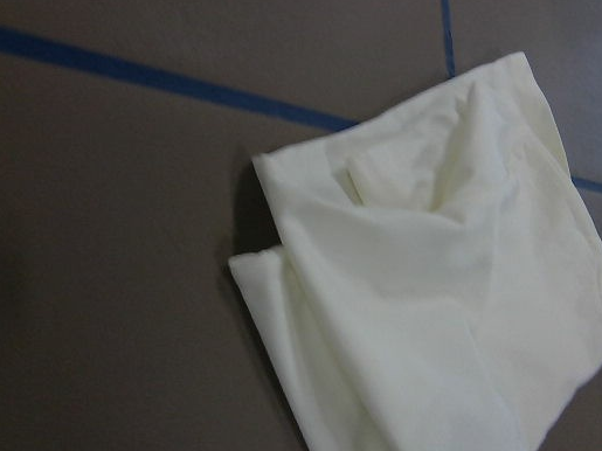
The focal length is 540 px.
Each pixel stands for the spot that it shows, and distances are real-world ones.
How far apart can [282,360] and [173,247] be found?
0.231 feet

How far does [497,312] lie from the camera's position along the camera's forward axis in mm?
343

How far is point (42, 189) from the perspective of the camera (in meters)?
0.21

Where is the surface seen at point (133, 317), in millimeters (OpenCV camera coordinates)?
(-67, 37, 220)

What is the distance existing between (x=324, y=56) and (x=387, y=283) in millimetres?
129

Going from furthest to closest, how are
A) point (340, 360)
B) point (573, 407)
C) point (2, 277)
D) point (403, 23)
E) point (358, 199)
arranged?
point (573, 407)
point (403, 23)
point (358, 199)
point (340, 360)
point (2, 277)

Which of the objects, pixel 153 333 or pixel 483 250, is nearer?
pixel 153 333

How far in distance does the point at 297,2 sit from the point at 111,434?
22.9 centimetres

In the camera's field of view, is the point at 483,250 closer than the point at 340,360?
No

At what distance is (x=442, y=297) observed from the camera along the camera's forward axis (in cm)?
30.5

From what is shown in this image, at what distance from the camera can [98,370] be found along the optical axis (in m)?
0.21

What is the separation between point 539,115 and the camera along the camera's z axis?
423mm

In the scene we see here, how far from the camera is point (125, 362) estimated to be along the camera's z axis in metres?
0.22

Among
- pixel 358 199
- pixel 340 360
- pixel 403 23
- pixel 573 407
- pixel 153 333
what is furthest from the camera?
pixel 573 407

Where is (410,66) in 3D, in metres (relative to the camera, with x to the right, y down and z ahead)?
(0.071, -0.103, 0.348)

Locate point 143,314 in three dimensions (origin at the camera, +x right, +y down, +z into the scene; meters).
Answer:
(-0.064, 0.036, 0.222)

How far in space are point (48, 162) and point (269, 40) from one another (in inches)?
5.03

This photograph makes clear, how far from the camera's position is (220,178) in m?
0.25

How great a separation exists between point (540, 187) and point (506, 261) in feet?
0.29

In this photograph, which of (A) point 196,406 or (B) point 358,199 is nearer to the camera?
(A) point 196,406

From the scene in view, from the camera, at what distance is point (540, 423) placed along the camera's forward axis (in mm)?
355

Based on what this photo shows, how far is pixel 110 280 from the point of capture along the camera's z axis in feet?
0.71
